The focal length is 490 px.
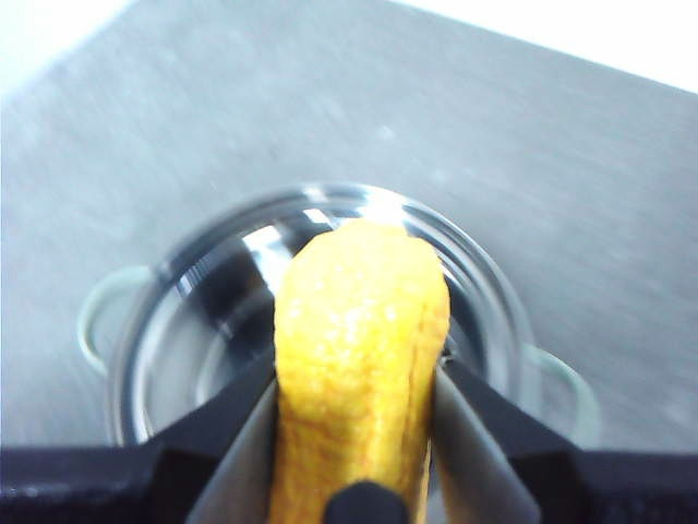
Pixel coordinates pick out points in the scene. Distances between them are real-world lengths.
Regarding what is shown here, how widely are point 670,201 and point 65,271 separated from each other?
57.4cm

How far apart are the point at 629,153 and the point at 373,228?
471 mm

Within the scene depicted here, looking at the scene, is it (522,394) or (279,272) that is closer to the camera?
(522,394)

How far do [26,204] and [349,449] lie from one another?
54.6 cm

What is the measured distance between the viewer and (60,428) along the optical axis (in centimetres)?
39.9

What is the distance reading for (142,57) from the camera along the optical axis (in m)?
0.617

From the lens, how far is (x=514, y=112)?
53.0 cm

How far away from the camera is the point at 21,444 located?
39.5 cm

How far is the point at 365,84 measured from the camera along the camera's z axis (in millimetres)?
568

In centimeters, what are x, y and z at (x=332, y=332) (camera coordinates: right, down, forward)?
(-0.5, 1.4, 9.8)

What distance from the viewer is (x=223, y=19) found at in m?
0.646

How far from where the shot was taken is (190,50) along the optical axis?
0.617m

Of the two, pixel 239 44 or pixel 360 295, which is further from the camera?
pixel 239 44

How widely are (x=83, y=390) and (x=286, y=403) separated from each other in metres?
0.386

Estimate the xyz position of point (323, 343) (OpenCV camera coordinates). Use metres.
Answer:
(-0.007, 0.016, 0.097)

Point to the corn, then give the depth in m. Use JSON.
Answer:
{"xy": [360, 359], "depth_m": 0.096}

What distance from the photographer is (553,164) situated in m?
0.494

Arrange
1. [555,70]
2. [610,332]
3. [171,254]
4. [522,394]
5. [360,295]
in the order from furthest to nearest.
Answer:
[555,70] → [610,332] → [171,254] → [522,394] → [360,295]
